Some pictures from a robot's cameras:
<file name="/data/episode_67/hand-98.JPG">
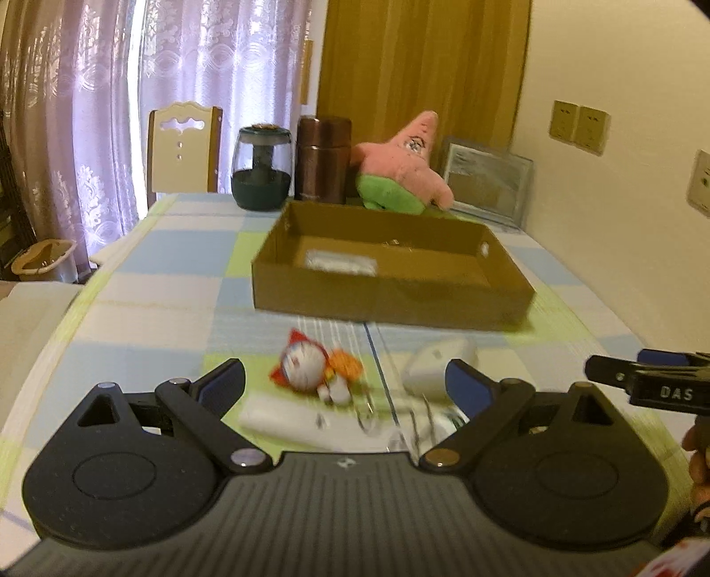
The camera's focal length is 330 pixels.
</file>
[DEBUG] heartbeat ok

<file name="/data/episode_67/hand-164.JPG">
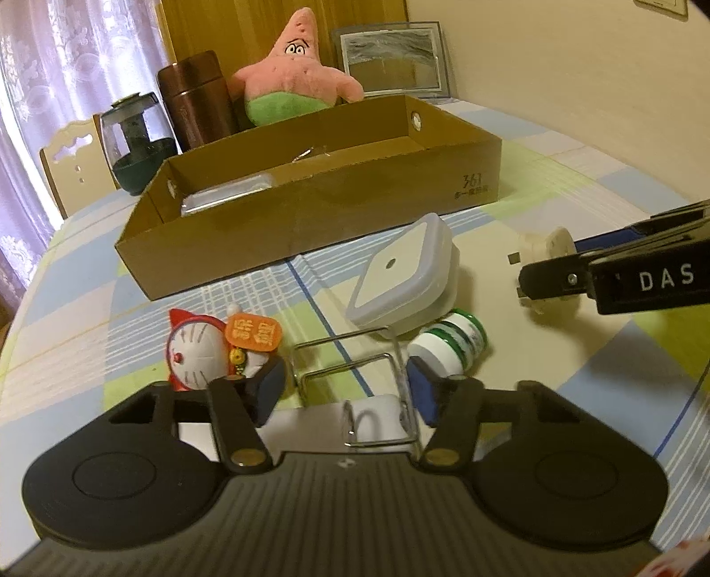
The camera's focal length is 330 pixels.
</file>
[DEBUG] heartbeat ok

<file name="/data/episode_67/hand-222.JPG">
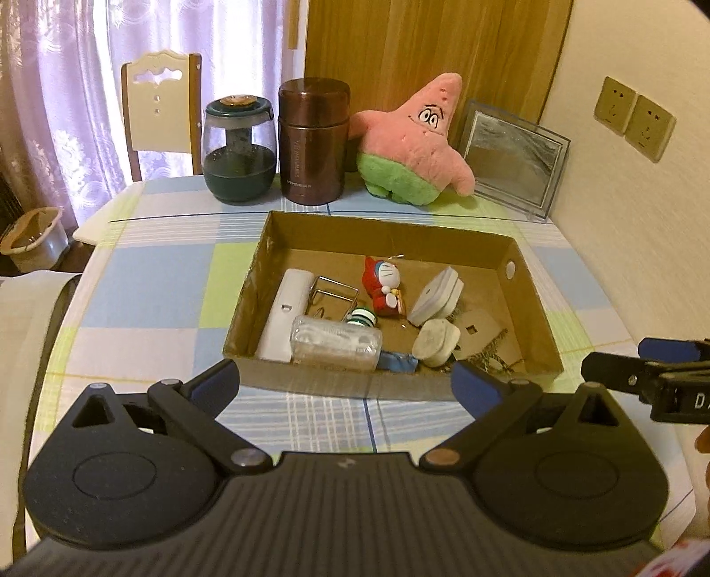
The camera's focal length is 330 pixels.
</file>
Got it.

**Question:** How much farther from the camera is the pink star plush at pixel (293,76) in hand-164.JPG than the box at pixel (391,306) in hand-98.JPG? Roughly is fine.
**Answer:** 8 cm

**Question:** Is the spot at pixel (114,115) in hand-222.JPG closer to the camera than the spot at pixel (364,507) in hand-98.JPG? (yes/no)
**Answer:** No

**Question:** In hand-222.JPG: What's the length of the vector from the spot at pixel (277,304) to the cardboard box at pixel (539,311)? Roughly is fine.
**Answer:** 30 cm

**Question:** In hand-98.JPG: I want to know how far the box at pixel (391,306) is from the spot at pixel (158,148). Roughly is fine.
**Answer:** 129 cm

